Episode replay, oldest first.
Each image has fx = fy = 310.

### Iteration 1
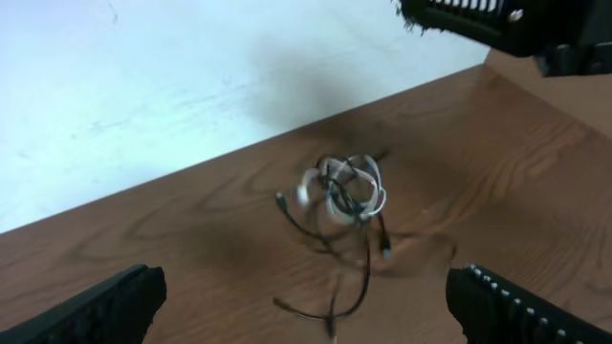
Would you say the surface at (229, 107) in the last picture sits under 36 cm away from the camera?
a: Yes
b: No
b
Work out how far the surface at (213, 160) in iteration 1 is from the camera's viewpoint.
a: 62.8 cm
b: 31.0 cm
a

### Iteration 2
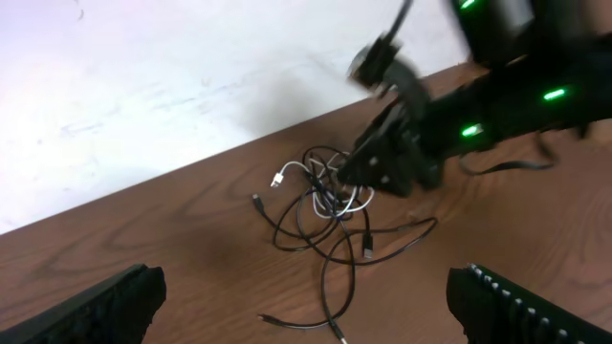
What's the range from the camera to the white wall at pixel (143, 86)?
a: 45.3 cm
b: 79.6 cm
a

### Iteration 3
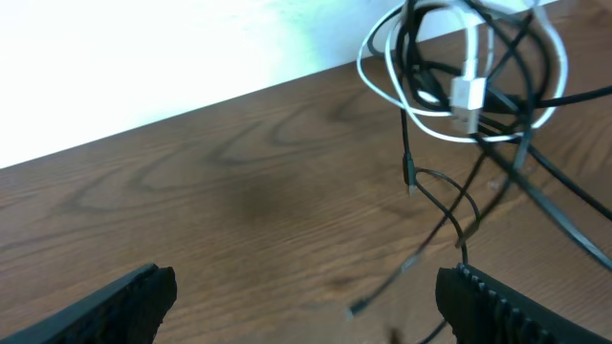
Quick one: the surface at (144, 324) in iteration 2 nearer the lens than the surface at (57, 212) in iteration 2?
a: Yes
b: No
a
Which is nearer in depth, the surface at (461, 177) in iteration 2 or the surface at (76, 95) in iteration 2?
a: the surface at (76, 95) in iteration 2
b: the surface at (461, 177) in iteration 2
a
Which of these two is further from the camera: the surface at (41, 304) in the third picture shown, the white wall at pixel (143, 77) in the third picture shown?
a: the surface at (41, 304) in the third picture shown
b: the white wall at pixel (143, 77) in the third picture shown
b
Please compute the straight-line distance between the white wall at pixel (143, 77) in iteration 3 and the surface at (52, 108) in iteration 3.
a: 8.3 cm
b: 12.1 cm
b
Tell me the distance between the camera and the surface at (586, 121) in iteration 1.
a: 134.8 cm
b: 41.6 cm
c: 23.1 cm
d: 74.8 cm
d
